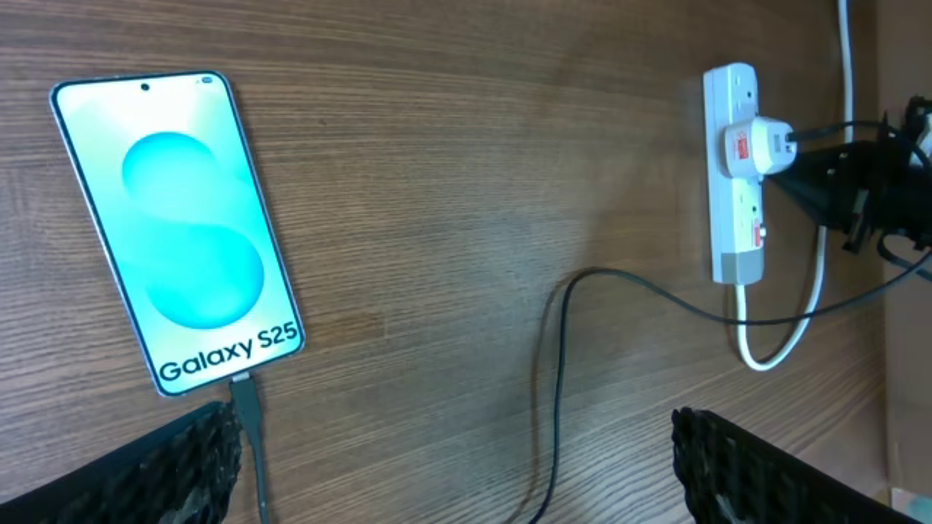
**Question:** Does moving the socket to where the phone is mean moving it farther from the camera or closer to the camera?
**Answer:** closer

**Question:** Locate the socket first; is the phone on its left or right side in the image?
**Answer:** left

